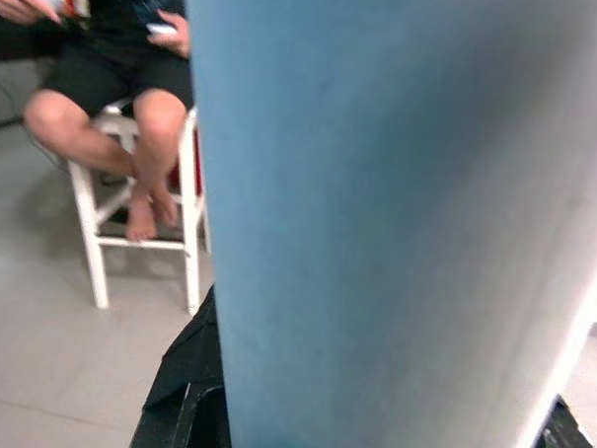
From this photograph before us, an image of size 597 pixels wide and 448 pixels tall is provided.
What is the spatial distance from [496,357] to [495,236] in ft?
0.061

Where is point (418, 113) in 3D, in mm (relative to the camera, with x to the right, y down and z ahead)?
(14, -13, 46)

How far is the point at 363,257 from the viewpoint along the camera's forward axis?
0.051 m

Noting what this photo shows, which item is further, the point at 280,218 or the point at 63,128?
the point at 63,128

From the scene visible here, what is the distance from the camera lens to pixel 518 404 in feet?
0.199

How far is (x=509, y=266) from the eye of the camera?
1.98 inches

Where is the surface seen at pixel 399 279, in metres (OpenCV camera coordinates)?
(0.013, 0.007, 0.051)

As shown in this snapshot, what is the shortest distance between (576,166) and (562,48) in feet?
0.045

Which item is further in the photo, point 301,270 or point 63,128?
point 63,128

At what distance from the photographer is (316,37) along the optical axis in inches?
1.78

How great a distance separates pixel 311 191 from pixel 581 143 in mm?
33

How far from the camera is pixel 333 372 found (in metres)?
0.056

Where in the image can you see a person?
(117, 100)

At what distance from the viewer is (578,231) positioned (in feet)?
0.164

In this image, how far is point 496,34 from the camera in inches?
1.75

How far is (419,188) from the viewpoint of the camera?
4.7cm

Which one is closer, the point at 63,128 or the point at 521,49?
the point at 521,49
